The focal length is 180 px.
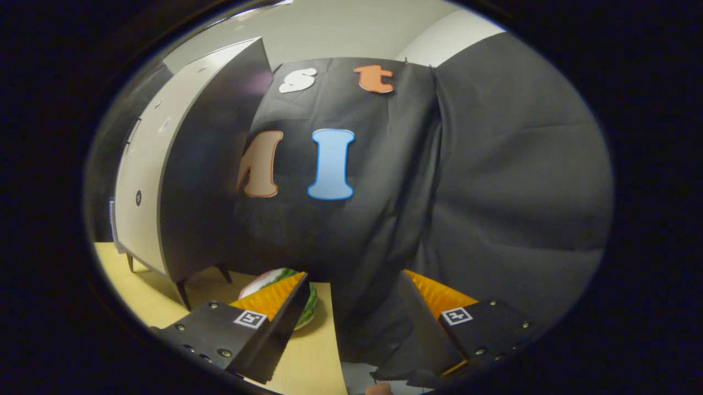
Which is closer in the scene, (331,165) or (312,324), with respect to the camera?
(312,324)

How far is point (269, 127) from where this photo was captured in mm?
639

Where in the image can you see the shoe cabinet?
(165, 164)

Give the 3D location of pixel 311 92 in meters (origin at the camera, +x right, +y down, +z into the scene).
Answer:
(-0.207, -0.604, 0.670)

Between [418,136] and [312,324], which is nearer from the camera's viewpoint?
[312,324]

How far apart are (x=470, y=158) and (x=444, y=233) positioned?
353mm

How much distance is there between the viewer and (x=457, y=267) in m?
0.549

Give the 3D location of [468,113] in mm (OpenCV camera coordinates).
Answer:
(472, -438, 553)

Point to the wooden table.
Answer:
(313, 356)

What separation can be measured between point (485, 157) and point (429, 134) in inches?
11.97

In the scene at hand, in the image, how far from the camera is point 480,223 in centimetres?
50.4

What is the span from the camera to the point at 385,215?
27.19 inches

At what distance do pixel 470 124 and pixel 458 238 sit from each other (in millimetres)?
524

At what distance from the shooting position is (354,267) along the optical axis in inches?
27.47

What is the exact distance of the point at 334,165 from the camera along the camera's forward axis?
0.676m

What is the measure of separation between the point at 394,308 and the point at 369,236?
1.463ft

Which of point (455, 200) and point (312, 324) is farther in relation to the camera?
point (455, 200)

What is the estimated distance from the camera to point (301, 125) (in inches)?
26.11

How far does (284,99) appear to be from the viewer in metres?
0.656
